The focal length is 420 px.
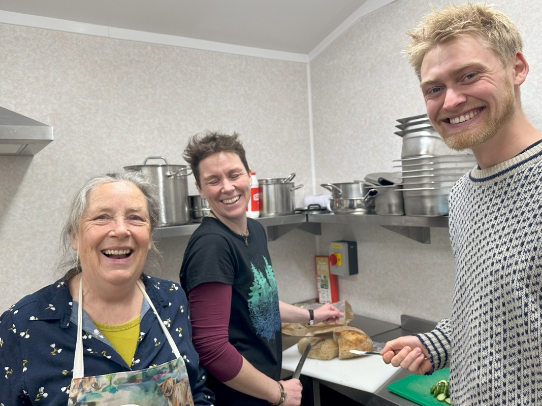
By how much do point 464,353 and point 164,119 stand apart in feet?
5.35

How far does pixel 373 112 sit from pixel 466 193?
1230mm

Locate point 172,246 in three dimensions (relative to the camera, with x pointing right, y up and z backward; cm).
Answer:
(-48, -21, -205)

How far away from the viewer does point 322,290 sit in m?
2.42

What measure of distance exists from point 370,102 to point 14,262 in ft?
5.76

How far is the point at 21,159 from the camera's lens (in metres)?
1.70

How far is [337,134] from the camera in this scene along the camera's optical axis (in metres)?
2.34

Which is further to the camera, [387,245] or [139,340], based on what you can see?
[387,245]

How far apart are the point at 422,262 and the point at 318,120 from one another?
101 cm

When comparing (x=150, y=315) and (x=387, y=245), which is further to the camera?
(x=387, y=245)

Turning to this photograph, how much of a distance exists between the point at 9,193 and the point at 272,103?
134cm

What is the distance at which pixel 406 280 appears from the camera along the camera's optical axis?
6.65 ft

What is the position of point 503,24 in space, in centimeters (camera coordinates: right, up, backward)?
(44, 34, -79)

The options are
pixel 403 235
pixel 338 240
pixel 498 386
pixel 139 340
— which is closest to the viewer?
pixel 498 386

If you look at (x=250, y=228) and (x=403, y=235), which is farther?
(x=403, y=235)

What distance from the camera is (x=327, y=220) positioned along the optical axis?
201 cm

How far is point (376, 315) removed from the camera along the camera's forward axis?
2.20 m

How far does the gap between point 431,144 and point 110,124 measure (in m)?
1.36

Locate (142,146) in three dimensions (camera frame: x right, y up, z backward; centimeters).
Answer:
(-60, 27, -197)

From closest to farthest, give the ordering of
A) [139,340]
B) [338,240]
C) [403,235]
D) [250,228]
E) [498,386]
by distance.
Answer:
[498,386] → [139,340] → [250,228] → [403,235] → [338,240]

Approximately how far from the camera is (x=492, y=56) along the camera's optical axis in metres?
0.79

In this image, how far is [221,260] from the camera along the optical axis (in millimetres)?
1208

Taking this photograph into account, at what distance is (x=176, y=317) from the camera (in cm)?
114
